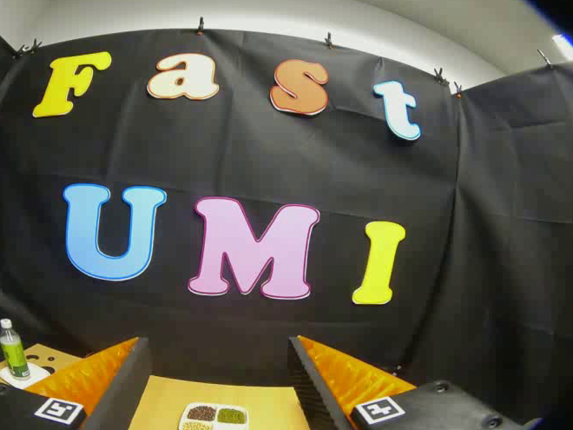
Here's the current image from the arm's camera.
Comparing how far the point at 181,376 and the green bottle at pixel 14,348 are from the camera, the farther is the point at 181,376.
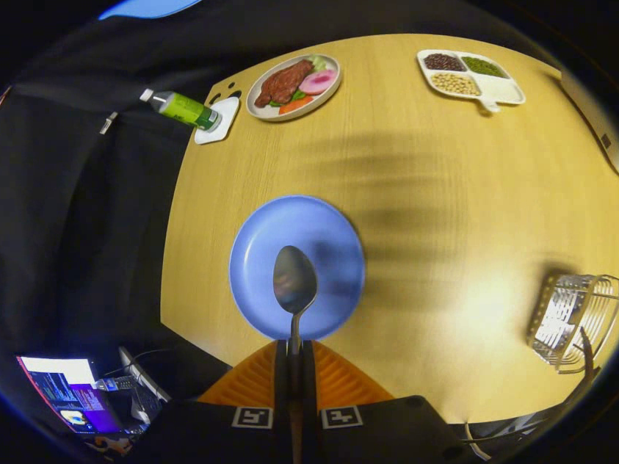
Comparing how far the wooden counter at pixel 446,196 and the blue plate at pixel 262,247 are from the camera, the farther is the blue plate.
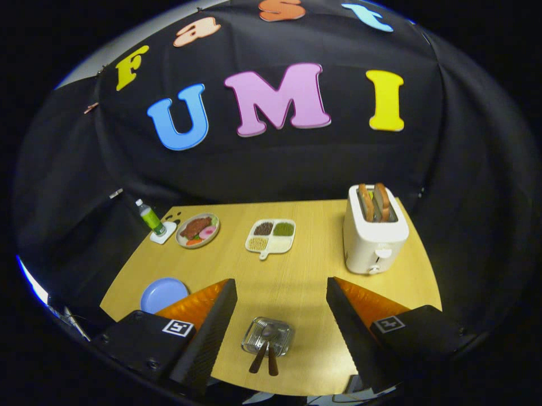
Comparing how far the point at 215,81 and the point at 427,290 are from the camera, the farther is the point at 215,81.
